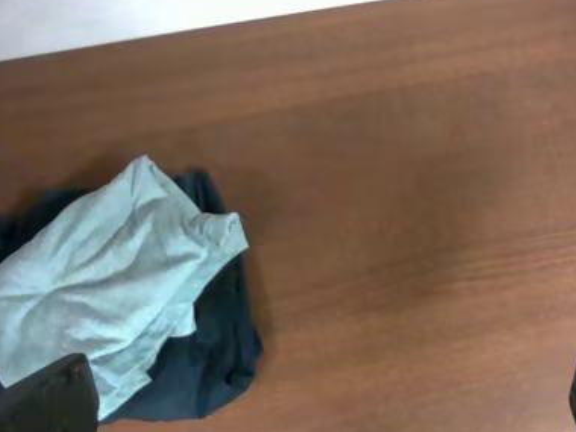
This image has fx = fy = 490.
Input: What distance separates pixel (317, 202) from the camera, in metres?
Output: Pixel (317, 202) sits about 0.577 m away.
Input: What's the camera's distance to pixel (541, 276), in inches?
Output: It's 20.7 in away.
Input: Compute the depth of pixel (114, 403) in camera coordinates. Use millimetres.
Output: 457 mm, roughly.
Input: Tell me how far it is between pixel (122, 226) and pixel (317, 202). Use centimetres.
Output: Roughly 21.3 cm.
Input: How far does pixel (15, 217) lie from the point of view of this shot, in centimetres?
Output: It's 59.9 cm away.
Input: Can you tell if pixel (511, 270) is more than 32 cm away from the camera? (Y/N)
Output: Y
